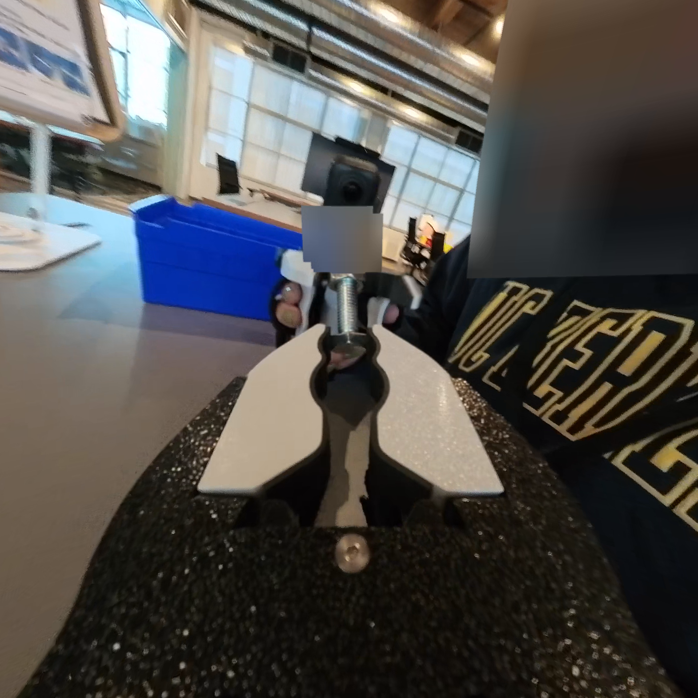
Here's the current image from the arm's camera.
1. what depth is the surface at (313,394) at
It's about 8.9cm away.
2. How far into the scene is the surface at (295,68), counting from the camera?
About 478.4cm.
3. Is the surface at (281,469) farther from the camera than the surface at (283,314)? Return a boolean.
False
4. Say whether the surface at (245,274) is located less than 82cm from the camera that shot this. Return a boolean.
True
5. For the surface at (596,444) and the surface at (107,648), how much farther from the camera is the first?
About 10.8cm.
